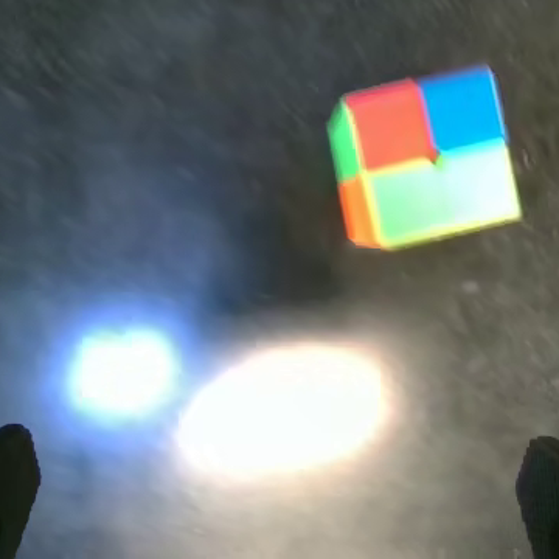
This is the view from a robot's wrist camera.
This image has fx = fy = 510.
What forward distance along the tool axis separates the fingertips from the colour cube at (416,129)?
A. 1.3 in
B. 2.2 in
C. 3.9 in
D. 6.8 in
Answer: C
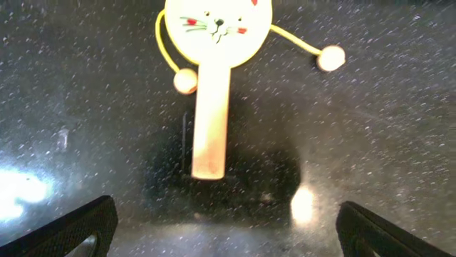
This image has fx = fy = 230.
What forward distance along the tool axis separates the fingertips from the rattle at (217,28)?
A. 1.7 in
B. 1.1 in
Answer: A
